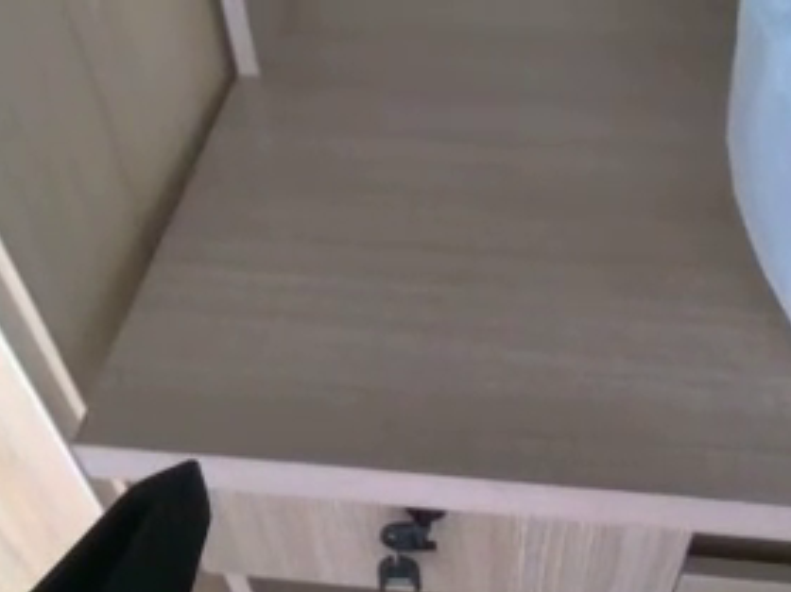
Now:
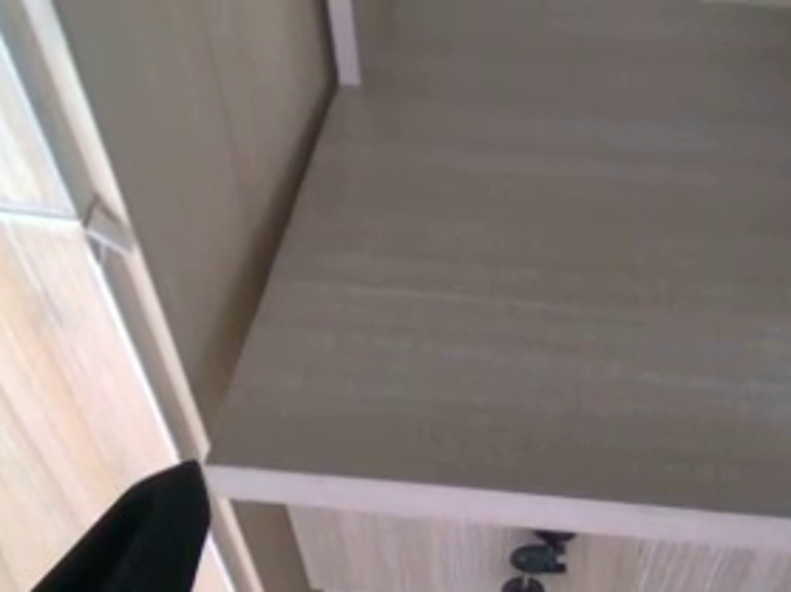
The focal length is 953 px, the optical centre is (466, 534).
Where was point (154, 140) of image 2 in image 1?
[9, 124]
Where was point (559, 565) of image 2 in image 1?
[430, 542]
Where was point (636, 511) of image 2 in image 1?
[493, 486]
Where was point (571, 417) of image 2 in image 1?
[436, 396]
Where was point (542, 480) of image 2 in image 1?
[402, 457]
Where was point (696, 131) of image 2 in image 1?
[588, 118]
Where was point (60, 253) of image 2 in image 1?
out of view
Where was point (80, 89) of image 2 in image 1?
out of view
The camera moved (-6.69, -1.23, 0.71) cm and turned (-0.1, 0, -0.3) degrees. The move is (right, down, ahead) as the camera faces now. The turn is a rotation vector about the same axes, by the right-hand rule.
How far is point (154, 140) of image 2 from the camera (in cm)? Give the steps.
Match in image 1: (9, 124)
Lens distortion: small
With the camera's turn undone = (9, 124) rotated by (0.1, 0, 0.3) degrees = (11, 120)
Shift in x = 11 − 154 = -143 px
Pixels from centre = 11 − 466 = -455 px
Depth = (focal length × move right − pixels from centre × move ahead) ÷ shift = (953 × (-6.69) − (-455) × 0.71) ÷ (-143) = (-6375.57 − (-323.05)) ÷ (-143) = -6052.52 ÷ (-143) = 42.3 cm
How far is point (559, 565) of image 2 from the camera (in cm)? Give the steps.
Match in image 1: (430, 542)
Lens distortion: small
With the camera's turn undone = (430, 542) rotated by (0.1, 0, 0.3) degrees = (430, 540)
Shift in x = 430 − 559 = -129 px
Pixels from centre = 430 − 466 = -36 px
Depth = (focal length × move right − pixels from centre × move ahead) ÷ shift = (953 × (-6.69) − (-36) × 0.71) ÷ (-129) = (-6375.57 − (-25.56)) ÷ (-129) = -6350.01 ÷ (-129) = 49.2 cm
